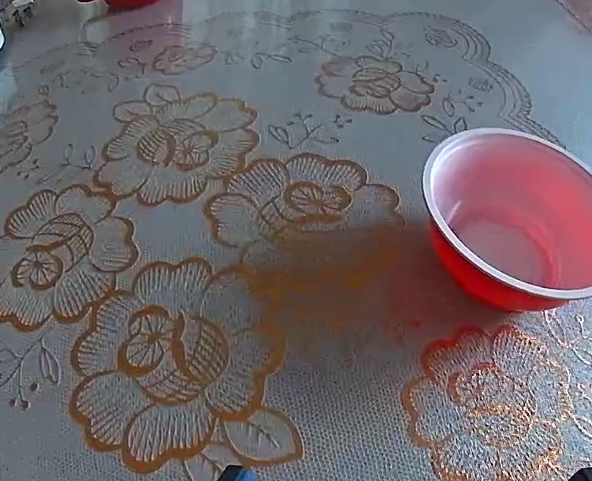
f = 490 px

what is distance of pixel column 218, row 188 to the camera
Roughly 30.0 centimeters.
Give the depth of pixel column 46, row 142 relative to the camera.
Roughly 33.9 centimeters.
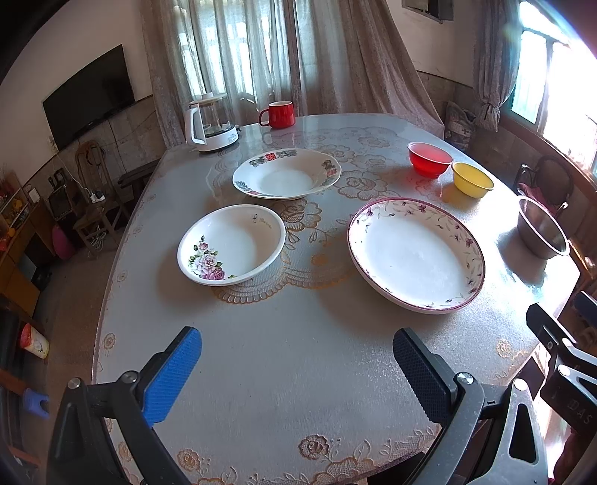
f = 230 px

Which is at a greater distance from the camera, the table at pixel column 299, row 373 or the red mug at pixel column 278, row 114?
The red mug.
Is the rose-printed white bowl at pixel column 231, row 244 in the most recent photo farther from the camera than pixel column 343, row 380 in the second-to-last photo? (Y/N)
Y.
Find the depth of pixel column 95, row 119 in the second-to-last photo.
Roughly 35.2 centimeters.
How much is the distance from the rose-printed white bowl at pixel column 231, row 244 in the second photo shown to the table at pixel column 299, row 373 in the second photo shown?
Roughly 20.0 centimeters.
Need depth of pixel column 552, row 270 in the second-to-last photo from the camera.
Roughly 25.9 centimeters.
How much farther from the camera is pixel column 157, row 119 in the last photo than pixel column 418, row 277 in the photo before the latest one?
111.4 centimeters.
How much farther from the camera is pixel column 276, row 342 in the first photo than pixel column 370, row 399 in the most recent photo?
5.2 centimeters.
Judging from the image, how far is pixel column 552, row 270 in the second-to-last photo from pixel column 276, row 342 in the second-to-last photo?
Roughly 16.7 centimeters.
